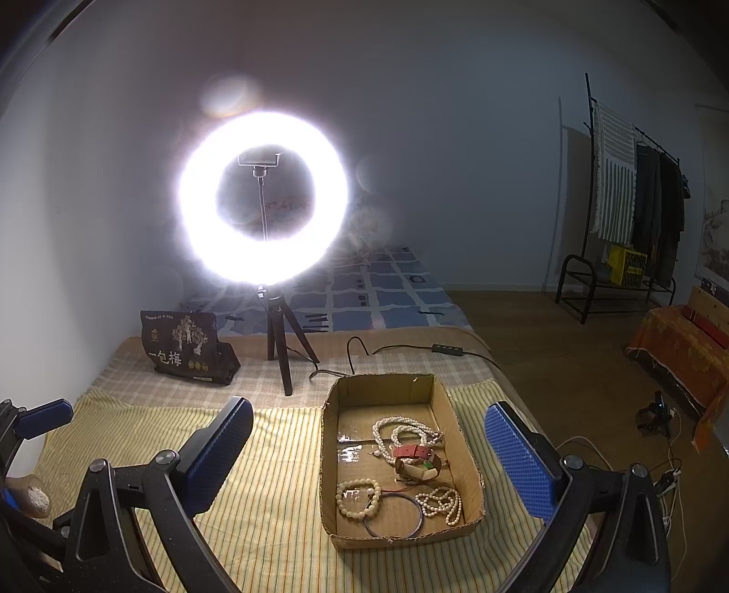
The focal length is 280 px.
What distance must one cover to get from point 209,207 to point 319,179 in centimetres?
18.6

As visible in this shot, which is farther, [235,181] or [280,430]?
[235,181]

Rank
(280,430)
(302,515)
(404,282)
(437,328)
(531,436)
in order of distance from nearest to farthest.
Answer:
(531,436), (302,515), (280,430), (437,328), (404,282)

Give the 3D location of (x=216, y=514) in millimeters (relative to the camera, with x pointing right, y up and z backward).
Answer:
(-195, -256, -258)

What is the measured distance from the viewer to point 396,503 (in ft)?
0.951

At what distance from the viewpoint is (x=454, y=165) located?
4.939ft

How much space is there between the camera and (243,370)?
1.800ft

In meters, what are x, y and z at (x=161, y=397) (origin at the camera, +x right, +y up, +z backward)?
(-0.419, -0.164, -0.441)

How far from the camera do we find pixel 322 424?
1.130ft

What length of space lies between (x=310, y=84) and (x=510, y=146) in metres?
1.342

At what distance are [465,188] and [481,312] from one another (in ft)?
2.600

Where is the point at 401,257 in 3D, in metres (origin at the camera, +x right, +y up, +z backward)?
(0.180, 0.306, -1.423)

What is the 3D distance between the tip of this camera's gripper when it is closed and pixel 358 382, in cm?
31.9

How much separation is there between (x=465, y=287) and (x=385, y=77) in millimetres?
1521

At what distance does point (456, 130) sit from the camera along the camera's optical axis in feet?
4.582

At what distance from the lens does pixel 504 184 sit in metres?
1.555

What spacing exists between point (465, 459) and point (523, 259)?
1908mm

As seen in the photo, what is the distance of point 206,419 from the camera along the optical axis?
0.411m

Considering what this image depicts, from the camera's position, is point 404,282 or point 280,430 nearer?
point 280,430

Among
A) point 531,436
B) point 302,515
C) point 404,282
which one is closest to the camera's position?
point 531,436

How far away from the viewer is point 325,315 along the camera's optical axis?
819 millimetres

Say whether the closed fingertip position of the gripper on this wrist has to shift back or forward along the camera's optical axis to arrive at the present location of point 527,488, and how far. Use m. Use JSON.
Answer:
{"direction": "back", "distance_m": 0.061}

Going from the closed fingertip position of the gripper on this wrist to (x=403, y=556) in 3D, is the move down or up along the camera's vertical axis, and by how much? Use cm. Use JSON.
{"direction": "down", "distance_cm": 23.2}

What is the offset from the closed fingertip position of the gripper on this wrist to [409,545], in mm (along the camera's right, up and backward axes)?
(48, -226, -111)

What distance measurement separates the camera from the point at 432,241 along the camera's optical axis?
1.728 meters

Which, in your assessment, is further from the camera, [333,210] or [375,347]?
[375,347]

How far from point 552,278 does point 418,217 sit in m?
1.201
